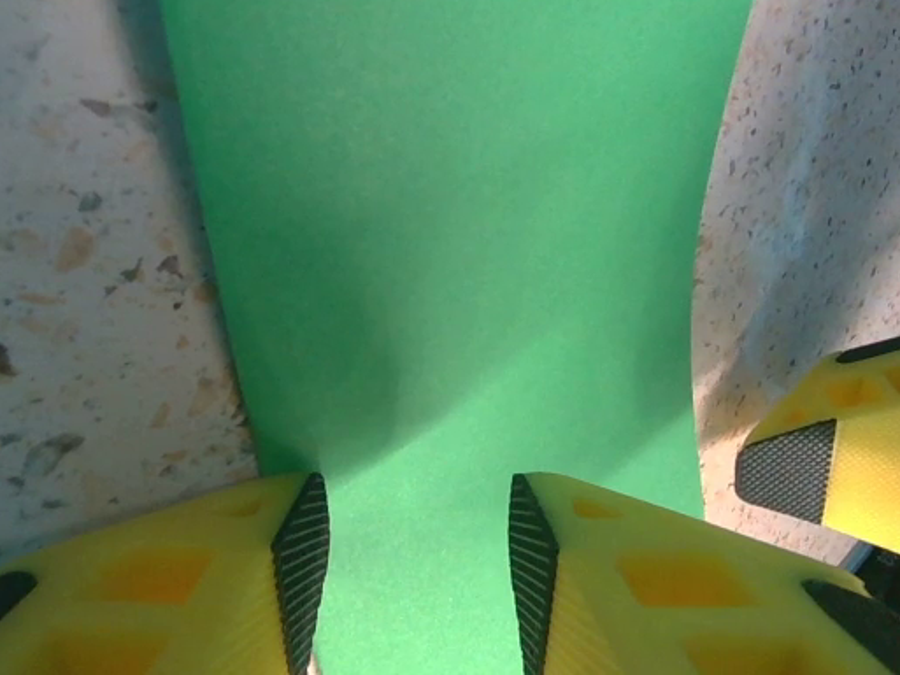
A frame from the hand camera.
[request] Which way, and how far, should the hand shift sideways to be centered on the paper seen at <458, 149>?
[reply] right 0.2 in
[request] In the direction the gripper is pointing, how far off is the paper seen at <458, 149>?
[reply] 0.8 in
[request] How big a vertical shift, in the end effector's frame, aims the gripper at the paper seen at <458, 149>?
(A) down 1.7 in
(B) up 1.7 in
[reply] (B) up 1.7 in
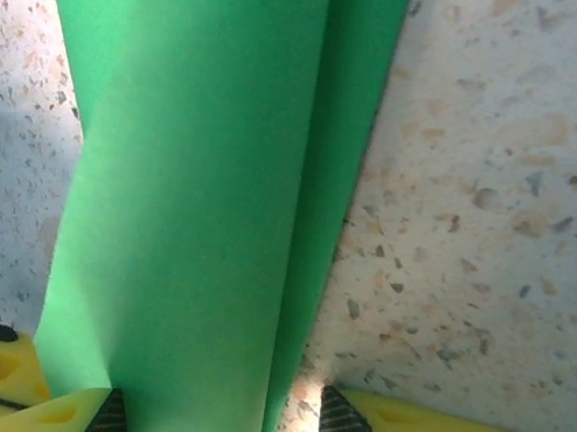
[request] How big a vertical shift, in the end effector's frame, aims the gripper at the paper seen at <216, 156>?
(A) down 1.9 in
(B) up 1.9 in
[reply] (B) up 1.9 in
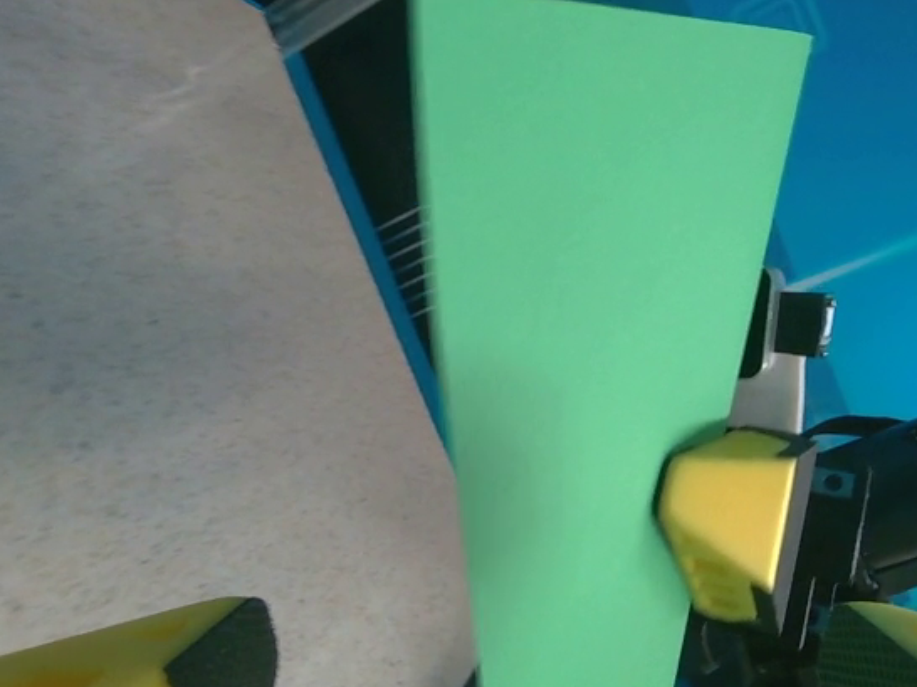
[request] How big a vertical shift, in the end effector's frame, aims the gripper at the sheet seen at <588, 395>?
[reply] up 0.6 in
